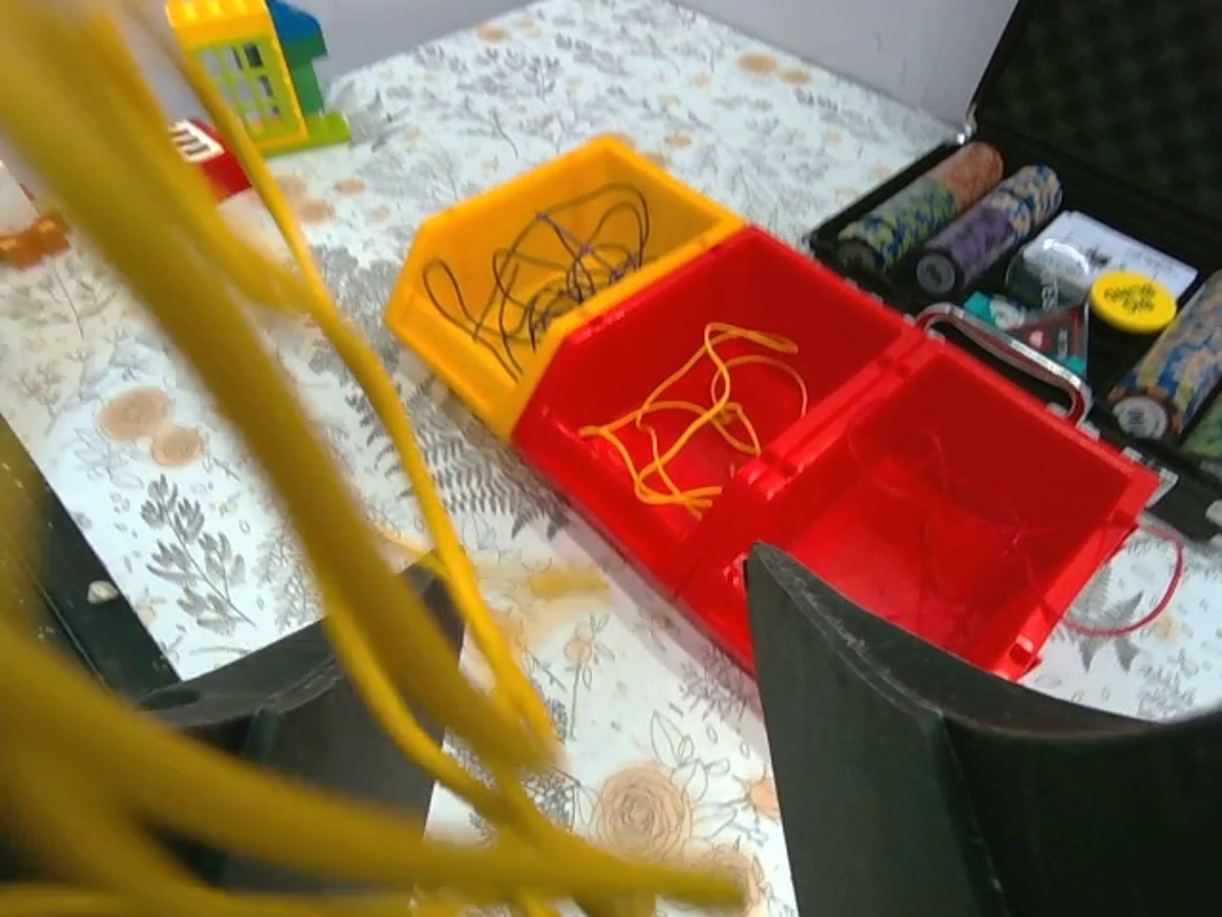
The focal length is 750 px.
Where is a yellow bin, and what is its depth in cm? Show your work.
Pixel: (510, 268)
Edges: (430, 364), (649, 162)
Size in the image = sqrt((649 - 430)**2 + (364 - 162)**2) = 298 px
Actual size ~ 18.2 cm
Distance from the camera = focal length * actual size / size in the image = 750 * 18.2 / 298 = 45.8 cm
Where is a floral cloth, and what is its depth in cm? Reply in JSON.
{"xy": [778, 138], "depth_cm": 62.6}
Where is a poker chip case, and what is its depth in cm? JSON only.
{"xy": [1100, 90], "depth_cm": 50.8}
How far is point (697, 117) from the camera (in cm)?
64.3
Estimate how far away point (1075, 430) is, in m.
0.34
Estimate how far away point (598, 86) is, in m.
0.67
